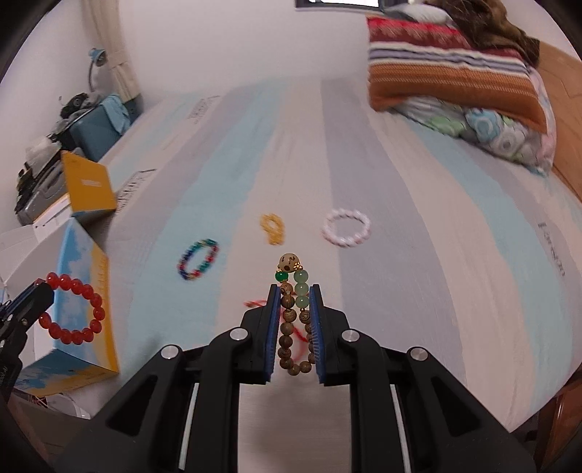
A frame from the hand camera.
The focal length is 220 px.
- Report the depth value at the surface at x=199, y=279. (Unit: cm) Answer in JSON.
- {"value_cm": 28.0}
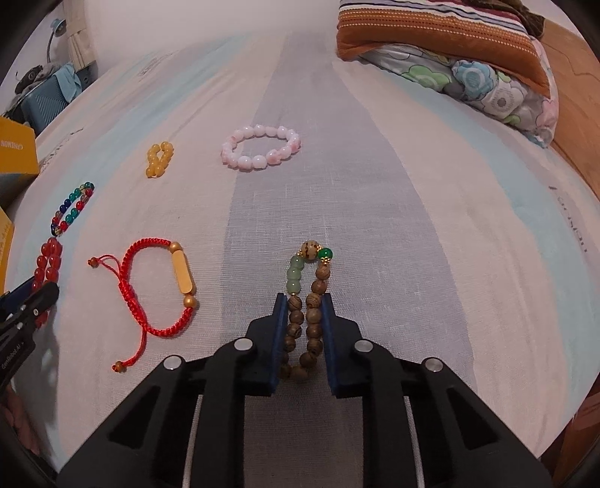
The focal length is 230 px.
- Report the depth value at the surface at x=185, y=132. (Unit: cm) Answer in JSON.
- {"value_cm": 22.1}
